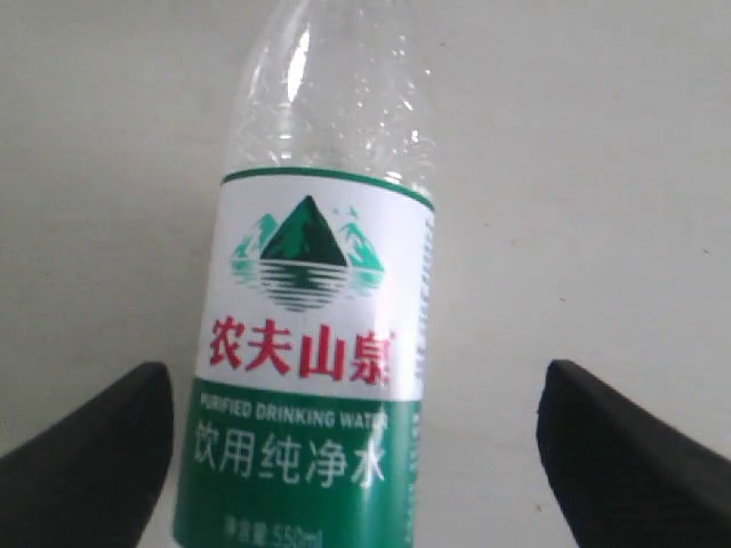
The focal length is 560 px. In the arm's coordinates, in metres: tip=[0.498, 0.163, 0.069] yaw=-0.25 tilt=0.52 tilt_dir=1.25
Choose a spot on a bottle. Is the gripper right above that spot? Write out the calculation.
Bottle: pixel (310, 365)
Spot straight below the gripper: (358, 396)
Gap right in the picture: about -0.011 m
Gap up in the picture: about 0.006 m
Picture right, in the arm's axes = (cos(yaw), sin(yaw)) = (cos(-0.25), sin(-0.25)) = (0.969, -0.247)
Picture up, in the arm's axes = (-sin(yaw), cos(yaw)) = (0.247, 0.969)
Move = gap right * picture right + gap up * picture up = -0.011 * (0.969, -0.247) + 0.006 * (0.247, 0.969) = (-0.009, 0.009) m
Goal = tip + move = (0.498, 0.163) + (-0.009, 0.009) = (0.489, 0.172) m
Distance to move = sqrt((-0.009)^2 + 0.009^2) = 0.013 m
Lined up (within 0.02 m)? 0.013 < 0.02, so yes
